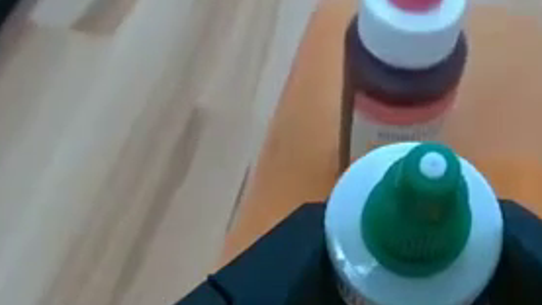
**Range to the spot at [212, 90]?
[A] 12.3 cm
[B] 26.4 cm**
[B] 26.4 cm

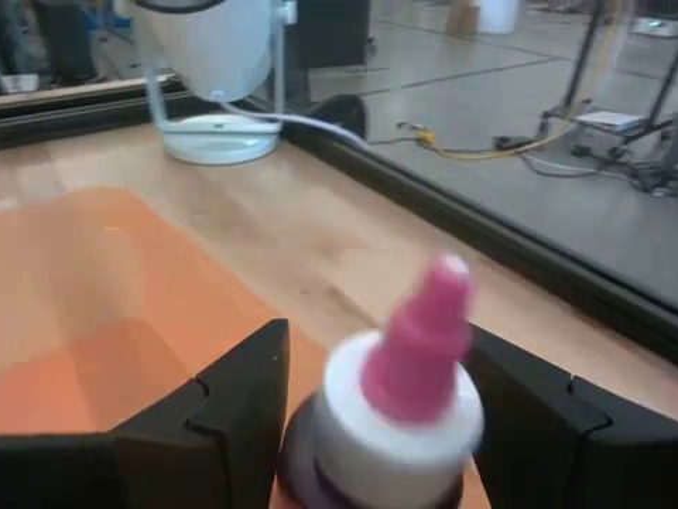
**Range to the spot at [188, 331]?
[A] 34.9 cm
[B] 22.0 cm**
[B] 22.0 cm

